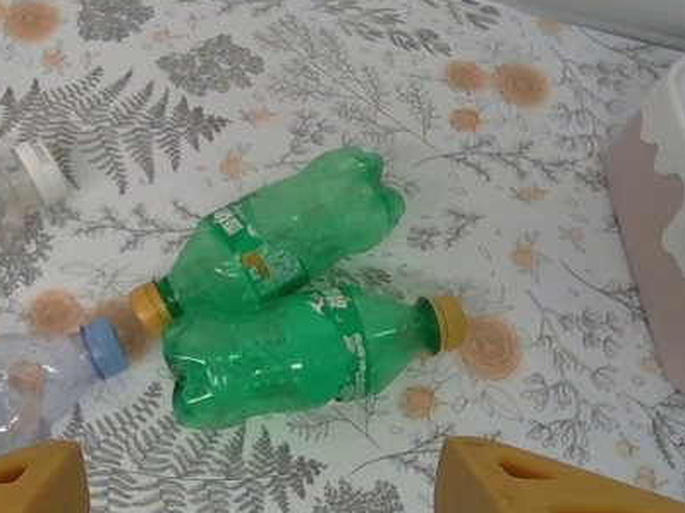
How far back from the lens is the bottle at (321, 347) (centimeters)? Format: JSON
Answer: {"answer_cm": 33.3}
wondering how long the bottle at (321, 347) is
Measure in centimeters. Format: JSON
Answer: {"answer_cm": 15.4}
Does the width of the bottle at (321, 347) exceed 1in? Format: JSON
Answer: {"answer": true}
